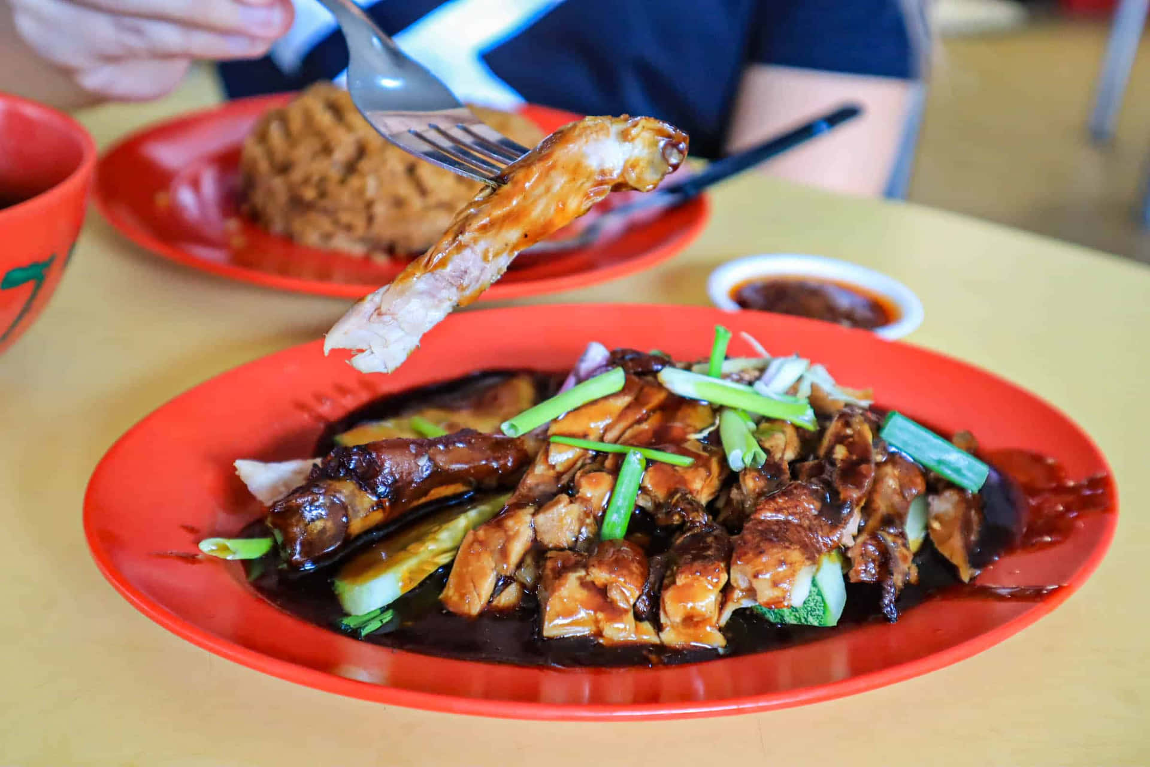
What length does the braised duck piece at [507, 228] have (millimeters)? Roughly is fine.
97
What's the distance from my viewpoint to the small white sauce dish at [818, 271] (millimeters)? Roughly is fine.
525
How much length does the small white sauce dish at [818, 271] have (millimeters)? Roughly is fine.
75
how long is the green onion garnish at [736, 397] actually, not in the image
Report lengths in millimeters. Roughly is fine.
43
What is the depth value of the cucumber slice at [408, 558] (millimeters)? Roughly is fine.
357
